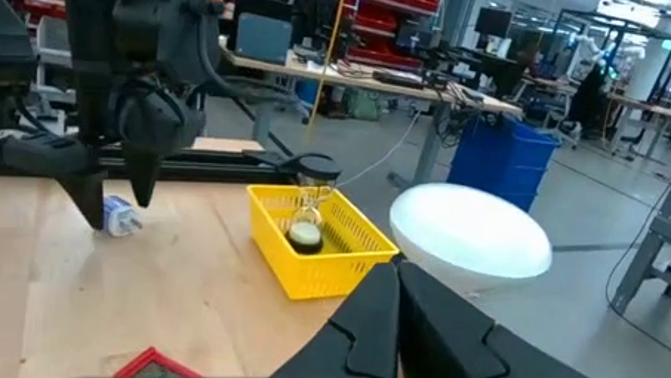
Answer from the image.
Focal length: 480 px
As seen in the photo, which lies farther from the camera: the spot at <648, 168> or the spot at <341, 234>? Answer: spot at <648, 168>
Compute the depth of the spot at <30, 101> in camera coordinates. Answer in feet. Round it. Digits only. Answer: 2
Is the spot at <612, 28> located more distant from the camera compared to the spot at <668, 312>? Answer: Yes.
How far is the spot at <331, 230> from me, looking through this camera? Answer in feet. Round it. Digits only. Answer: 2
